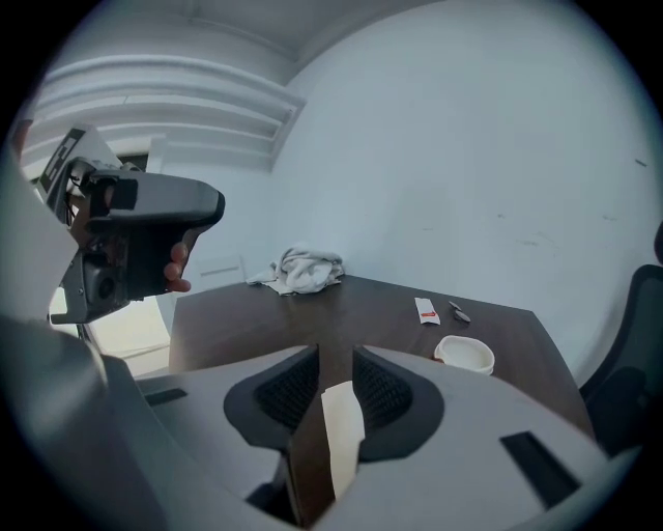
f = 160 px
[request] What depth would a depth sensor at the camera report for the spot at (228, 245)?
[reply] 1278 mm
[request] From this vantage point, how far off is the spot at (393, 211)?
[reply] 697 mm
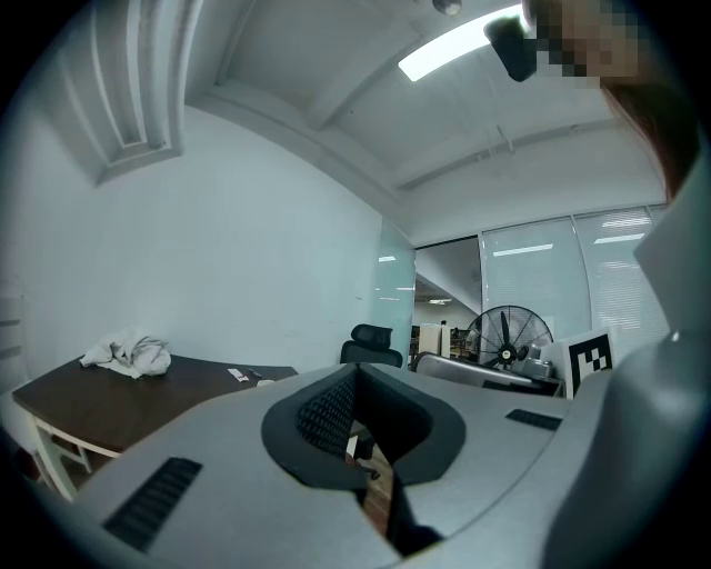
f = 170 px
[request] What depth would a depth sensor at the camera report for the spot at (374, 191)?
[reply] 2526 mm
[request] From this vantage point, how far off is the spot at (247, 359)?
[reply] 1028 mm
